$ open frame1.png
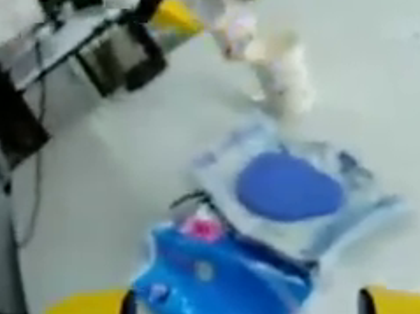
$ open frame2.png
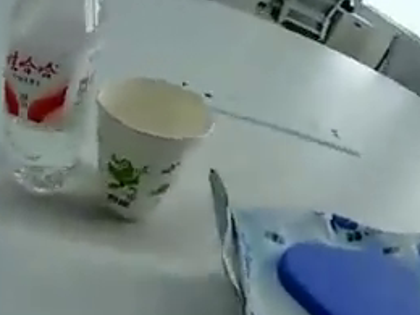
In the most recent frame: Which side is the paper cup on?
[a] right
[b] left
b
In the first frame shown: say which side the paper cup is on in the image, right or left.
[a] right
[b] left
a
